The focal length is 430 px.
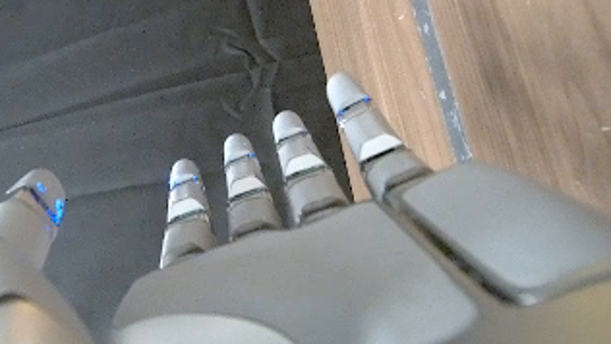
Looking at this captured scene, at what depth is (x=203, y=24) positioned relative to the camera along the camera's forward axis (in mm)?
530

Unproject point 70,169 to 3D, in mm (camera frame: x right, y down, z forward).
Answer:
(-291, -1, 486)

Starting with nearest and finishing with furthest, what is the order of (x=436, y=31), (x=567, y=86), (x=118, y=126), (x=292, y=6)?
(x=567, y=86), (x=436, y=31), (x=118, y=126), (x=292, y=6)

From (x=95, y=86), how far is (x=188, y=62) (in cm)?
12.5

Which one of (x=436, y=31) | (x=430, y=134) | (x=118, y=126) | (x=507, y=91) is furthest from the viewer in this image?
(x=118, y=126)

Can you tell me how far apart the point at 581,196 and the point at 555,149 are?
0.02 m

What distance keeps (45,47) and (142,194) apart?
0.24 metres

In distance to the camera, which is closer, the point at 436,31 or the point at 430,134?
the point at 436,31

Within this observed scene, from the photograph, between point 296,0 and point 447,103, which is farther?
point 296,0

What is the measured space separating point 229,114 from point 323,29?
0.467 ft

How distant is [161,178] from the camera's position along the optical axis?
498 millimetres

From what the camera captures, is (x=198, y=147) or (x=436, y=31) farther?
(x=198, y=147)

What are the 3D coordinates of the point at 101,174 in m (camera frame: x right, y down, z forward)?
(-0.250, 0.005, 0.490)

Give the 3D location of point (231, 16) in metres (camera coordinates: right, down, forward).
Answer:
(-0.095, -0.184, 0.535)

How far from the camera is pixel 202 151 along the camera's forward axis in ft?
1.67

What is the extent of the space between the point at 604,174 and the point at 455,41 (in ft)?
0.32

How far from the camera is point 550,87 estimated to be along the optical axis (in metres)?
0.20

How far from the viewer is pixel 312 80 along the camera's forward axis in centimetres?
53.7

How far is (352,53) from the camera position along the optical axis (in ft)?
1.40

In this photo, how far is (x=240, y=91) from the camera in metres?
0.52

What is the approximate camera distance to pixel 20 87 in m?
0.49

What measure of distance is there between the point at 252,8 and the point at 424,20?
1.019 ft

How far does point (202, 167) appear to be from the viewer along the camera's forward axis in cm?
50.5
